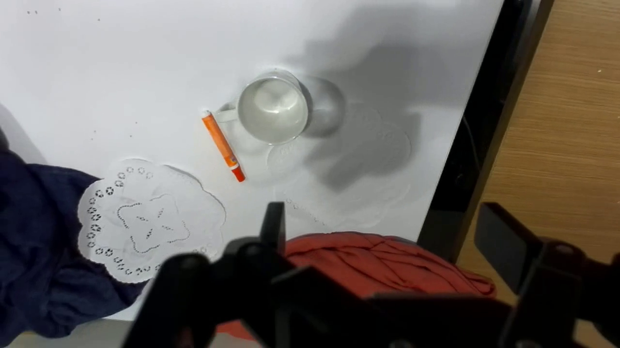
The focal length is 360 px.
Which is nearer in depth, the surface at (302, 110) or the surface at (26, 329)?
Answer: The surface at (302, 110).
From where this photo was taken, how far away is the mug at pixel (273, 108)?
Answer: 0.548 m.
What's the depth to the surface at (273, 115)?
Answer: 0.545 m.
